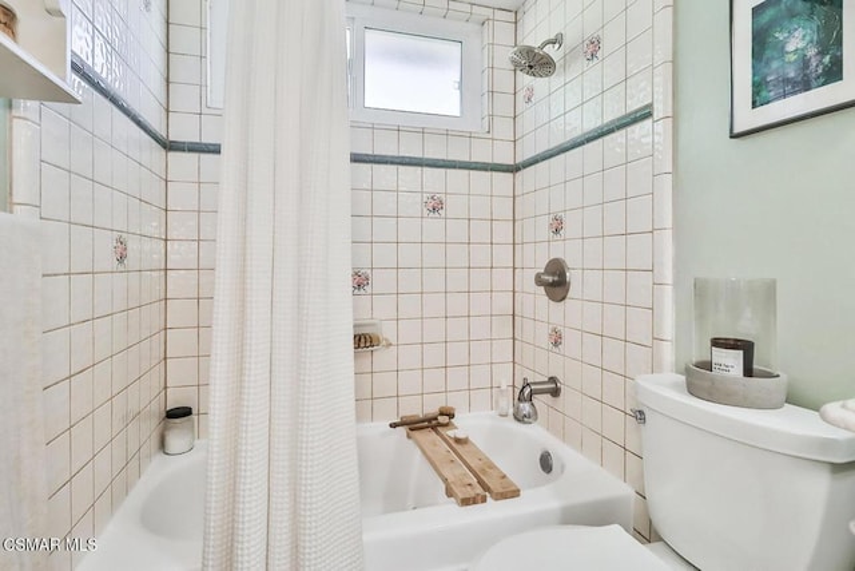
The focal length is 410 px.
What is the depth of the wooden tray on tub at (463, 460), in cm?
140.3
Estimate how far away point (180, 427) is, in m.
1.521
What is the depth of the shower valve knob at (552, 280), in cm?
160.3
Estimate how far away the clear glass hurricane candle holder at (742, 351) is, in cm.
88.2
